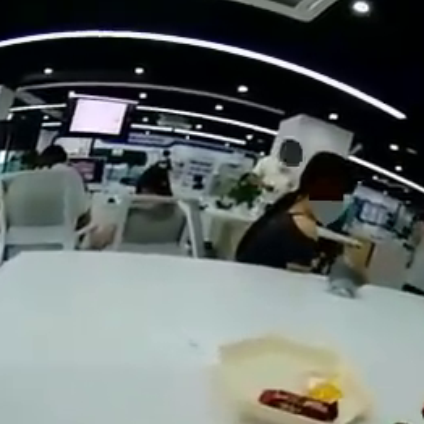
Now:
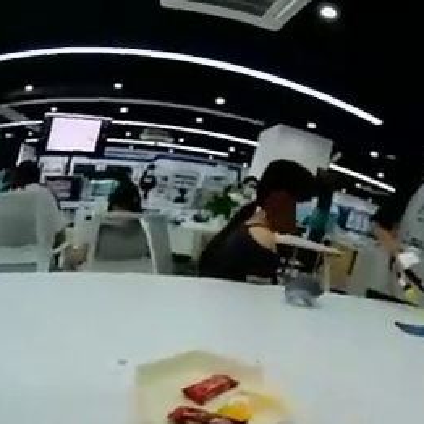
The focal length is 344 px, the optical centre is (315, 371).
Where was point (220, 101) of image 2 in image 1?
[243, 89]
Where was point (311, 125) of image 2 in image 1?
[333, 116]
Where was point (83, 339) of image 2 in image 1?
[142, 317]
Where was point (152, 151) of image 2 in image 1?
[169, 137]
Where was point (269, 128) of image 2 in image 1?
[290, 118]
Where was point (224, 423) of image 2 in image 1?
[316, 405]
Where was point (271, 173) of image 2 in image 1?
[313, 165]
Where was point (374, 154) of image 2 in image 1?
[394, 147]
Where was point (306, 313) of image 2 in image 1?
[349, 302]
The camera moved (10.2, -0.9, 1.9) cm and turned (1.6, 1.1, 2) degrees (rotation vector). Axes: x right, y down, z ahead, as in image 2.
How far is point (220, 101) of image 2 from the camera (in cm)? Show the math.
In image 1: (243, 89)
Lens distortion: too large to triangulate
Estimated depth: about 381.2 cm
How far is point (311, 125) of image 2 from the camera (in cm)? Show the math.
In image 1: (333, 116)
Lens distortion: too large to triangulate
Estimated depth: about 457.2 cm
